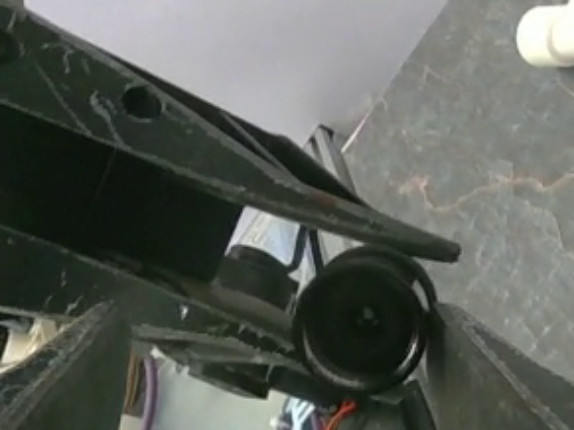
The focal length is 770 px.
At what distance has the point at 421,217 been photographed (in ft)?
1.858

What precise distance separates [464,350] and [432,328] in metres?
0.021

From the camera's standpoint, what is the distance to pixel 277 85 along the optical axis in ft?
2.486

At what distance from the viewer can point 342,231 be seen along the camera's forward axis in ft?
0.570

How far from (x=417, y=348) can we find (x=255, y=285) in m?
0.348

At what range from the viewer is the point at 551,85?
0.493 metres

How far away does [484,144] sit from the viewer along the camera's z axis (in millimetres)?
531

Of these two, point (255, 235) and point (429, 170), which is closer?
point (429, 170)

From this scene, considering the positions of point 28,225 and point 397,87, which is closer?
point 28,225

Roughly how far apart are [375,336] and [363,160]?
0.555 meters

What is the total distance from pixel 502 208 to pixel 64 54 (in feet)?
1.208

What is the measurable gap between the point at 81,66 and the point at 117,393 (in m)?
0.078

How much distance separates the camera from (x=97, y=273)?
0.579ft

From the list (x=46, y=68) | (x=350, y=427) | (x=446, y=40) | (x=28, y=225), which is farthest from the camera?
(x=446, y=40)

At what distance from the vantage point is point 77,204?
201mm

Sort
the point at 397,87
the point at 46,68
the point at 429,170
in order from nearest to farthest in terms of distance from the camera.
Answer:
the point at 46,68 → the point at 429,170 → the point at 397,87

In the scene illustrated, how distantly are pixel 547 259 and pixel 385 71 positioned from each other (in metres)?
0.374

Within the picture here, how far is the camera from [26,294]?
17.5 cm

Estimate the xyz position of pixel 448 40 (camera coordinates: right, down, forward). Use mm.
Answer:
(134, -144, 635)

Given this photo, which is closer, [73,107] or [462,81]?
[73,107]

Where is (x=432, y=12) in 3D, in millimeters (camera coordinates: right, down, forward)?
(140, -194, 737)

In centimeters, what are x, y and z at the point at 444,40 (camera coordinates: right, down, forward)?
(13.1, -14.5, 63.8)

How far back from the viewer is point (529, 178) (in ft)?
1.561
